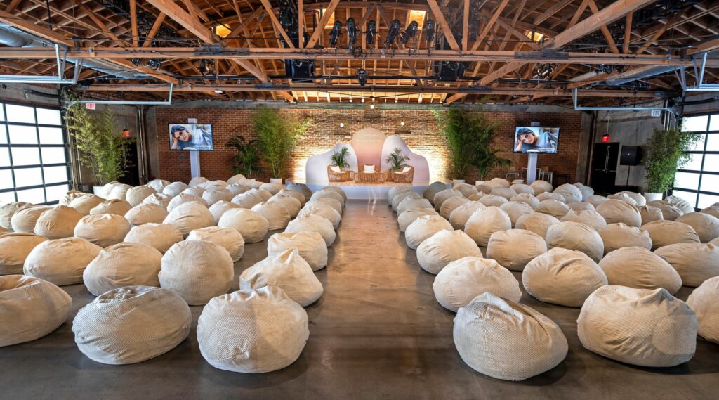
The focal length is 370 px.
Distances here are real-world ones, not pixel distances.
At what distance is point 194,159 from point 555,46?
11.6 meters

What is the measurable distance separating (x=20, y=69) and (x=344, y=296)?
918 centimetres

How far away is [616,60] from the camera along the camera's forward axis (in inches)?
231

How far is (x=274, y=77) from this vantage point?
8.70m

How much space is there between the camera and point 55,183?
9.85m

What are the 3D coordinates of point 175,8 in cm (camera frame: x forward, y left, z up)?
(441, 216, 225)

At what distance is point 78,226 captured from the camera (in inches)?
211

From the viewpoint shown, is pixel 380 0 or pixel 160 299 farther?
pixel 380 0

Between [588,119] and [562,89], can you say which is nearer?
[562,89]

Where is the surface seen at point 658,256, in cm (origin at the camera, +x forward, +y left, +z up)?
(410, -328, -62)

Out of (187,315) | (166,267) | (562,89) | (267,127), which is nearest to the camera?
(187,315)

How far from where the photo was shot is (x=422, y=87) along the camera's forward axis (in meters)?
10.5

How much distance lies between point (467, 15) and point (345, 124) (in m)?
8.64

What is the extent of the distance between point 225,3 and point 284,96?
182 inches

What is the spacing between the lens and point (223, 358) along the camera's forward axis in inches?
104

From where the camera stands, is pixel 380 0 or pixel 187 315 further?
pixel 380 0

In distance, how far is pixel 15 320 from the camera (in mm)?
2975

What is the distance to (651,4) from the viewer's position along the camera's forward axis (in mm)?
5852

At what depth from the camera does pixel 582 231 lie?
4.93 metres

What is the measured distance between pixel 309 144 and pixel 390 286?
1009cm

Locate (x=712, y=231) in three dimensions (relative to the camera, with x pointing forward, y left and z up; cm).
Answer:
(572, -540, -48)

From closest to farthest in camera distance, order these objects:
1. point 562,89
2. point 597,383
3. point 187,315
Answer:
point 597,383 < point 187,315 < point 562,89

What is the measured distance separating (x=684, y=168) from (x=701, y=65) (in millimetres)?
6209
